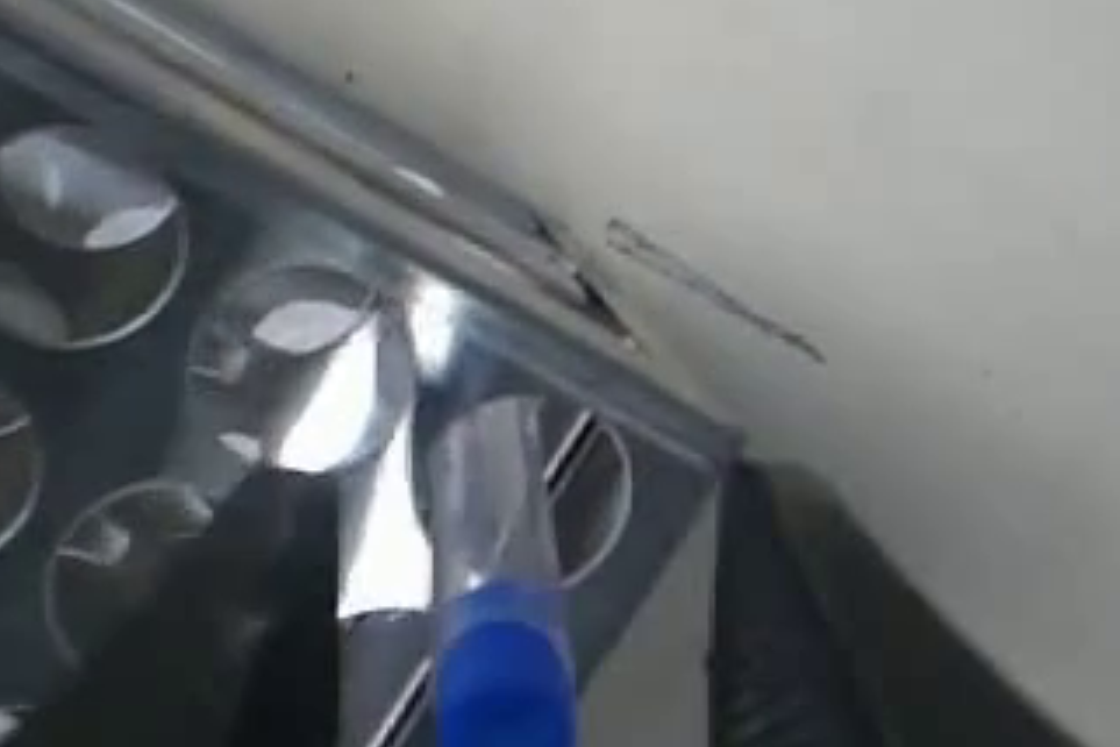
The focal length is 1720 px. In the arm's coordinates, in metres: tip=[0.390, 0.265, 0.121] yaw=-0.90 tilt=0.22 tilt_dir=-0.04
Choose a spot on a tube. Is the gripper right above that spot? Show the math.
Tube: at (497, 633)
Spot straight below the gripper: (448, 339)
Offset right in the picture ≈ 0.001 m
Offset up in the picture ≈ -0.018 m
Picture right, in the arm's axes = (cos(yaw), sin(yaw)) = (cos(-0.90), sin(-0.90)) = (0.622, -0.783)
Picture up, in the arm's axes = (-sin(yaw), cos(yaw)) = (0.783, 0.622)
Move = offset right * picture right + offset up * picture up = 0.001 * (0.622, -0.783) + (-0.018) * (0.783, 0.622) = (-0.013, -0.012) m
Goal = tip + move = (0.390, 0.265) + (-0.013, -0.012) = (0.377, 0.253) m
Distance to move = sqrt((-0.013)^2 + (-0.012)^2) = 0.018 m
Lined up (within 0.02 m)? 0.018 < 0.02, so yes
